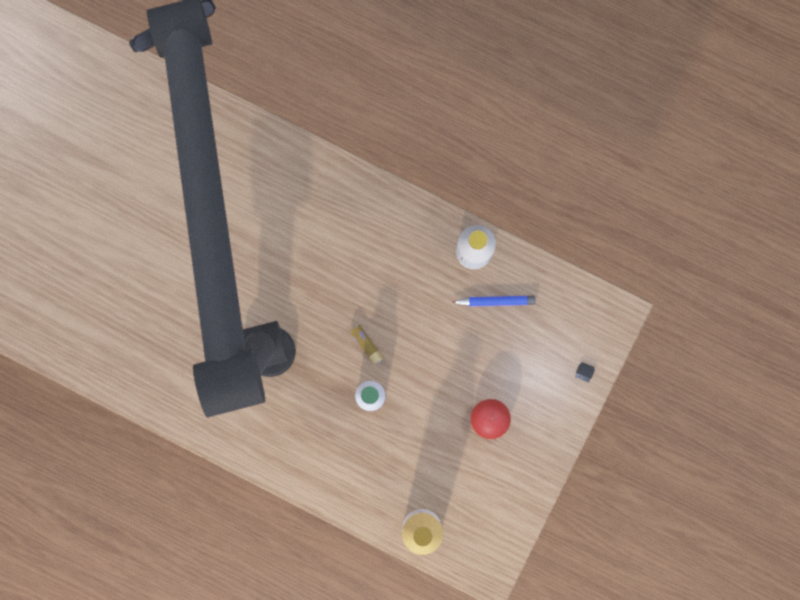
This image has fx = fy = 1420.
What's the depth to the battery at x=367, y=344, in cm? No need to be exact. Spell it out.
Two hundred thirty-nine centimetres

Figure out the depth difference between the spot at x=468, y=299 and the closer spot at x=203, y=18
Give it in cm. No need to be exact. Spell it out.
Fifty-three centimetres

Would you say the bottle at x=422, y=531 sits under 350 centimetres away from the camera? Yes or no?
Yes

